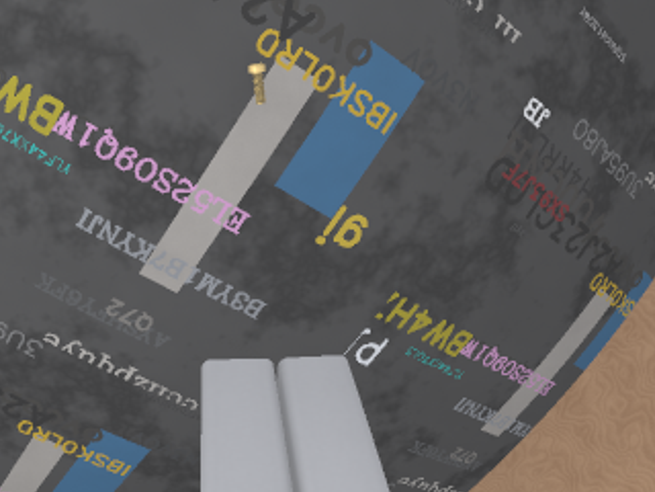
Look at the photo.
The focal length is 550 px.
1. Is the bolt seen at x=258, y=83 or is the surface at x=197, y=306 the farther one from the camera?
surface at x=197, y=306
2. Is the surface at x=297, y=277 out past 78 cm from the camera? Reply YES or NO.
NO.
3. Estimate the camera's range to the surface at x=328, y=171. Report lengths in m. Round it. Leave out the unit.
0.34
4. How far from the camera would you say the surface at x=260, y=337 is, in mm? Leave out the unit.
379
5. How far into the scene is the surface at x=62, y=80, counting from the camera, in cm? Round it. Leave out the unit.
27
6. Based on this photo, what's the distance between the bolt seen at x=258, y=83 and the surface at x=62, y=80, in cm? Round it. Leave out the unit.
11
